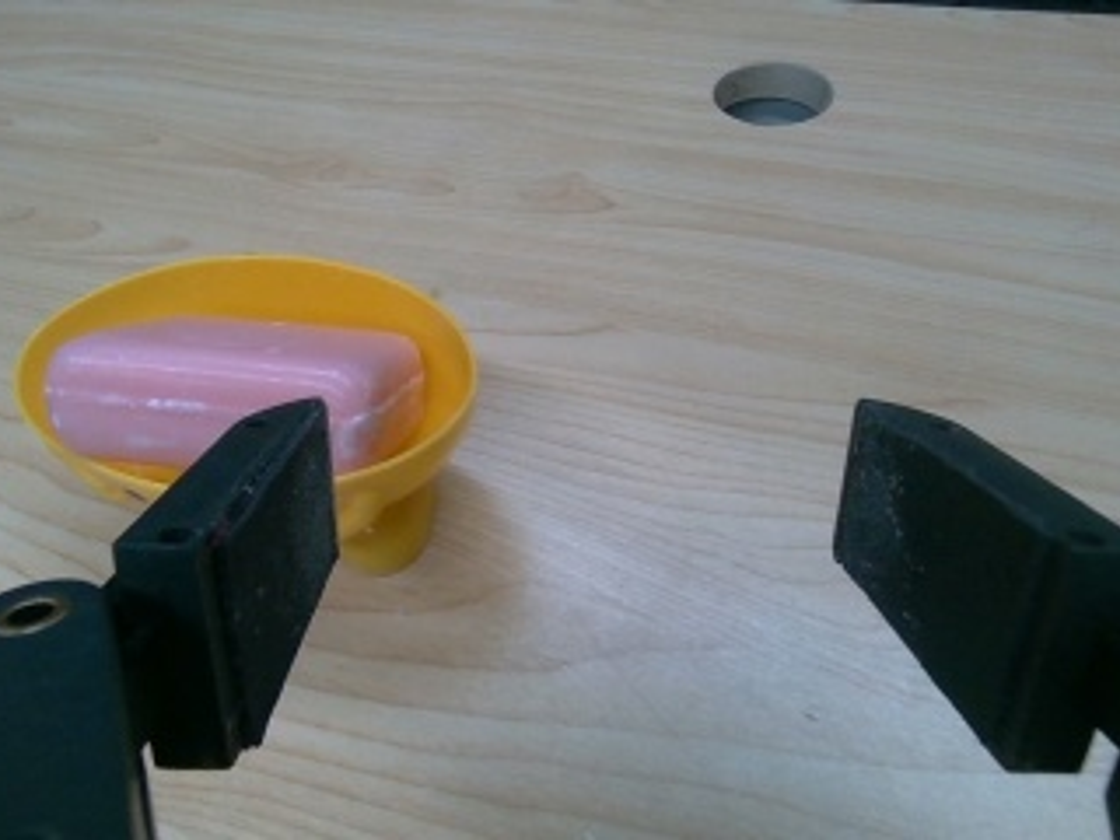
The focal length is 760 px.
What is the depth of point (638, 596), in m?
0.200
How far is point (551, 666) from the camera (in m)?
0.191
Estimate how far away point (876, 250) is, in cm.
26.5
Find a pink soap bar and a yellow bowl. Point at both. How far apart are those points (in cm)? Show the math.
Pink soap bar: pixel (155, 383), depth ≈ 16.8 cm
Yellow bowl: pixel (306, 288), depth ≈ 21.5 cm
Difference in the image plane ≈ 3.5 cm
Depth difference = 21.5 - 16.8 = 4.7 cm
Distance = sqrt(difference in the image plane^2 + depth difference^2) = sqrt(3.5^2 + 4.7^2) = 5.9 cm
